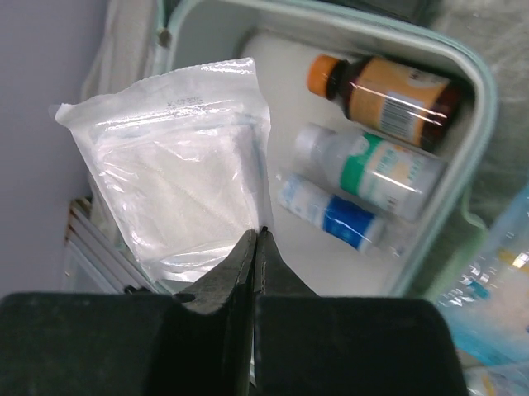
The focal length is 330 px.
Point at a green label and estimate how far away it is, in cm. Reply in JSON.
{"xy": [366, 144], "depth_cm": 21.2}
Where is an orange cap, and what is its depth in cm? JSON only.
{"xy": [324, 63], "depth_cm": 22.2}
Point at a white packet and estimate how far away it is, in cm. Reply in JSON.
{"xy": [171, 146], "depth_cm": 14.0}
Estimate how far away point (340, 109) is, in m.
0.25
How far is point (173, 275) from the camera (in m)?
0.17
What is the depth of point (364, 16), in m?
0.17
